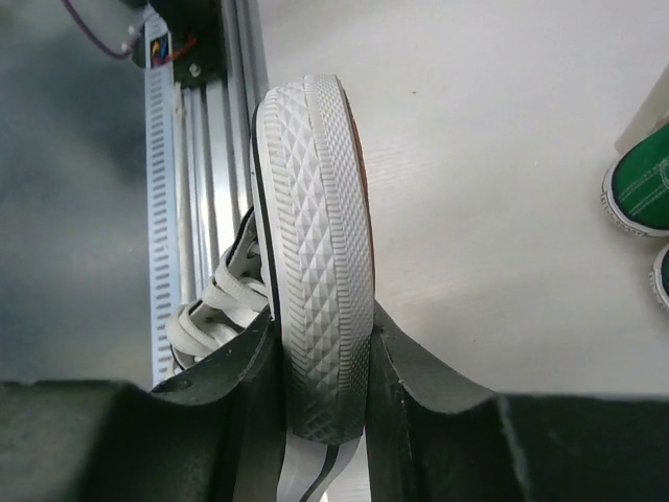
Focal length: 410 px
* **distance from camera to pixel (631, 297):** 31.0 centimeters
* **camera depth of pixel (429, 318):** 35.2 centimeters
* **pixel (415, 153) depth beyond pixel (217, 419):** 33.4 centimeters
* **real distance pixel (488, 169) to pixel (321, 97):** 29.7 centimeters
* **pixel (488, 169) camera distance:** 36.9 centimeters
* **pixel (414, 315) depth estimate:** 35.6 centimeters
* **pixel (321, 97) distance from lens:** 11.0 centimeters
